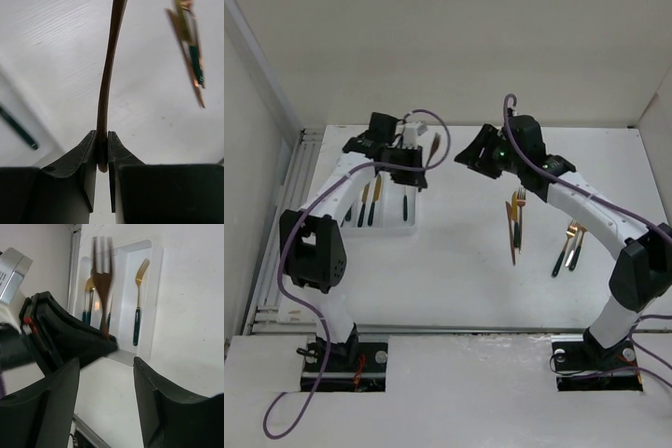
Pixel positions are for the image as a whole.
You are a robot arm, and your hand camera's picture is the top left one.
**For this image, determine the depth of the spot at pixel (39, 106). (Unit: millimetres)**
261

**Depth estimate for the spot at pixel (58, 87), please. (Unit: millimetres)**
267

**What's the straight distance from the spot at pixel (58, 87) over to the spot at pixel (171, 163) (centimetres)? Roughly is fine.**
29

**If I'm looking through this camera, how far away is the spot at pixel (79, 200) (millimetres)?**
68

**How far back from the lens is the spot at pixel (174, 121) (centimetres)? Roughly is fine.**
37

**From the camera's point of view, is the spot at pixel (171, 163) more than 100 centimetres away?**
Nope.

